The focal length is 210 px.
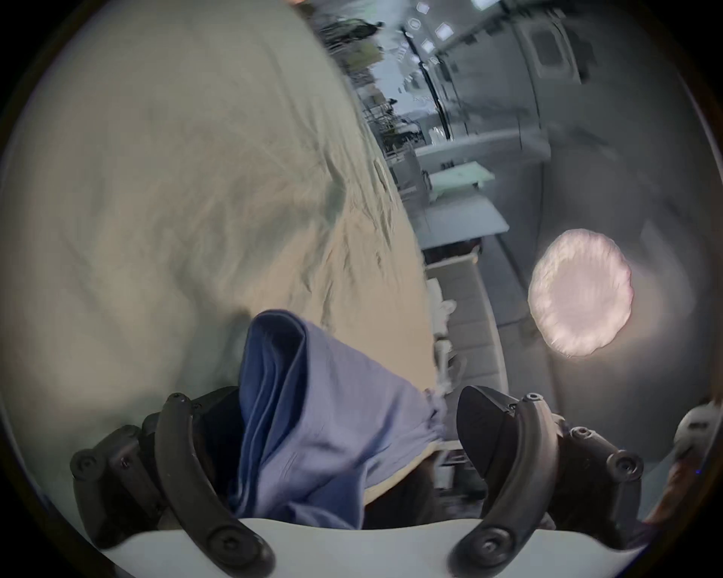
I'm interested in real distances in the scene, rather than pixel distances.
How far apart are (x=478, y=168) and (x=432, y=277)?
398.7 centimetres

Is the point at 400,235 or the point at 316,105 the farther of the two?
the point at 400,235

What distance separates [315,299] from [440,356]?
2.973ft

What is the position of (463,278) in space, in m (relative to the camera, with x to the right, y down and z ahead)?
(0.677, -0.077, 1.319)

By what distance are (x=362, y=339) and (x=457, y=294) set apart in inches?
47.71

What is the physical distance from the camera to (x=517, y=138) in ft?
12.33

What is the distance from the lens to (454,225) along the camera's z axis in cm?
316.4

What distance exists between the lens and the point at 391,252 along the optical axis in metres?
0.47

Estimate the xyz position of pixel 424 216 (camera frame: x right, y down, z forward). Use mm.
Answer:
(1144, -1344, 3682)

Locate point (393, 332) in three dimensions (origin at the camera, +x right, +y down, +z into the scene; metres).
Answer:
(0.054, 0.071, 0.354)

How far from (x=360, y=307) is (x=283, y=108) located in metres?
0.24

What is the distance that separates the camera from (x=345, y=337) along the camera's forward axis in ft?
0.64

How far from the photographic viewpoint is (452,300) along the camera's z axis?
49.86 inches

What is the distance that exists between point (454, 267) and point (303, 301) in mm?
1439

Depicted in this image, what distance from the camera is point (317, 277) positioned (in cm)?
17.1

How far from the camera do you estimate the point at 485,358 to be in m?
0.98

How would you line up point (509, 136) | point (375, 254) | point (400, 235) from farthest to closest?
point (509, 136), point (400, 235), point (375, 254)

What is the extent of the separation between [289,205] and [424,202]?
4044mm

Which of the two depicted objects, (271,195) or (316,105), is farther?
(316,105)

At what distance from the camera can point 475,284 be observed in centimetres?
125.7

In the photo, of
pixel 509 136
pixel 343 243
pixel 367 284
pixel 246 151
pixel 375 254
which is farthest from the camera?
pixel 509 136

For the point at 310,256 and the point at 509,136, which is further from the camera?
the point at 509,136

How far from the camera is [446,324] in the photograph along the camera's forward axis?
1.20 metres
